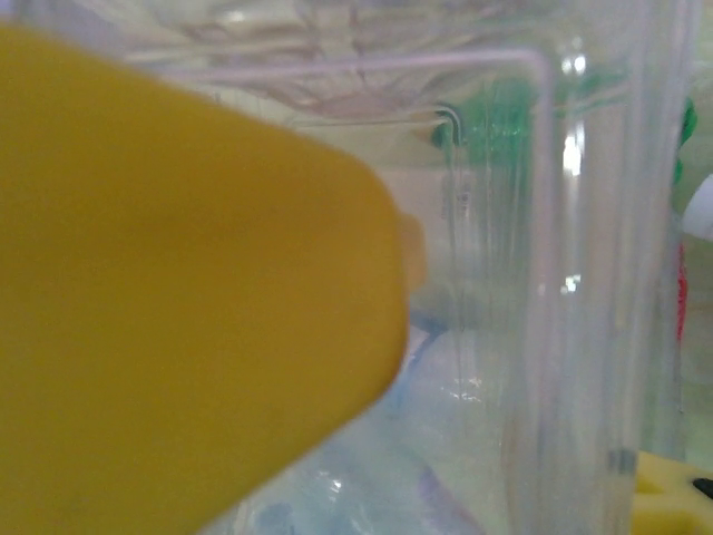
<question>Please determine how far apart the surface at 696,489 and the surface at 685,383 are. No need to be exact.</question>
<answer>Looks like 18 cm.</answer>
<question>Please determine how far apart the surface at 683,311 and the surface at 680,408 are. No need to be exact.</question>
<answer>Looks like 5 cm.</answer>
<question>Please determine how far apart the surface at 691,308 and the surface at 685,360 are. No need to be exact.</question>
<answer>Looks like 3 cm.</answer>
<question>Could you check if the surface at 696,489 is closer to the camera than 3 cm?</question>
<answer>no</answer>
